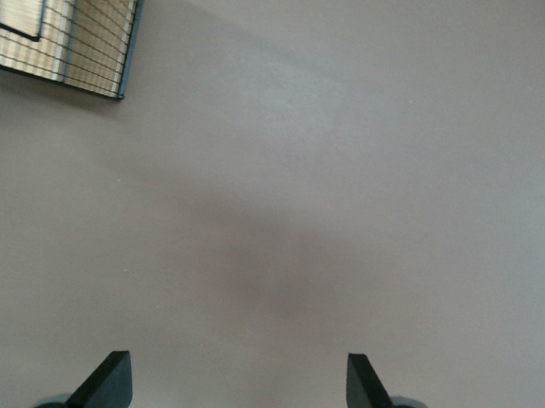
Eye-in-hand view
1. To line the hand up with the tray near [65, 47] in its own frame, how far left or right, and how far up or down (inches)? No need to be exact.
The gripper should go 7 inches left and 8 inches up.
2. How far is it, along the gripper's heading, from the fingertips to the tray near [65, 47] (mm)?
Still 225 millimeters.
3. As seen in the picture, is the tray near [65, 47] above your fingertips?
Yes.
